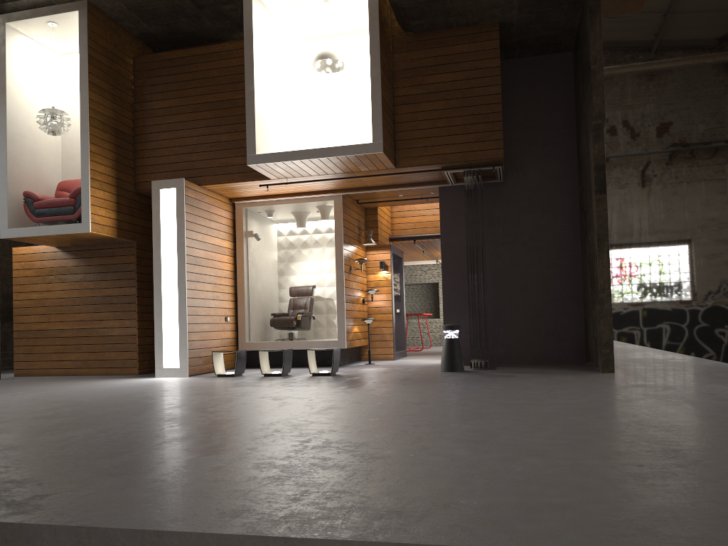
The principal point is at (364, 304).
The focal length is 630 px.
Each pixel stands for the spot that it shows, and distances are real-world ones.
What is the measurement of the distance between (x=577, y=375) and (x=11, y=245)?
11842 mm

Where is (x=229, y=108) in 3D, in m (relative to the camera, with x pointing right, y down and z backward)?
(-2.17, -3.16, -10.16)

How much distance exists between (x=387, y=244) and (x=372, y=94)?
14.0 feet

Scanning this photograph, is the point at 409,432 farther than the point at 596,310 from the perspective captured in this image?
No

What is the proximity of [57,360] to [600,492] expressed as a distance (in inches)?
407

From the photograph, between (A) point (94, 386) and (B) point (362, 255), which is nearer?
(A) point (94, 386)

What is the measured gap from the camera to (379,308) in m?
12.6

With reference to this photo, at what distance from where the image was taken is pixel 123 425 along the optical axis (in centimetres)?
482

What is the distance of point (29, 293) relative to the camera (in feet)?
36.0

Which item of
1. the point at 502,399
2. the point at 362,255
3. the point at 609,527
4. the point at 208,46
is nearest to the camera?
the point at 609,527

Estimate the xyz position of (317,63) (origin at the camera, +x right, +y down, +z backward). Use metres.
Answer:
(-0.72, -3.71, -9.70)

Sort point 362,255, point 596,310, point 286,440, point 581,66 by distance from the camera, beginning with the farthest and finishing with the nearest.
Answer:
point 362,255
point 581,66
point 596,310
point 286,440

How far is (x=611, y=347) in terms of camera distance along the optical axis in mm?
8144

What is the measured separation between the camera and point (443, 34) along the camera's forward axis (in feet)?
30.7

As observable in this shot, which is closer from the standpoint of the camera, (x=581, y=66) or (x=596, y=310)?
(x=596, y=310)

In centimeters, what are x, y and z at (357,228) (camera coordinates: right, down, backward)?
(-12, -145, -1207)

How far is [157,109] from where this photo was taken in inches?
412

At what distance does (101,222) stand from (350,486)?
26.8 feet

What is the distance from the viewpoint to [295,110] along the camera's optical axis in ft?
35.2

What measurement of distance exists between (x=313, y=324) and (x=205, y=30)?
572 centimetres

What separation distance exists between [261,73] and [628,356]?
7993 millimetres

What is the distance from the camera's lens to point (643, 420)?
432 cm

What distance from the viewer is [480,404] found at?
5.40m
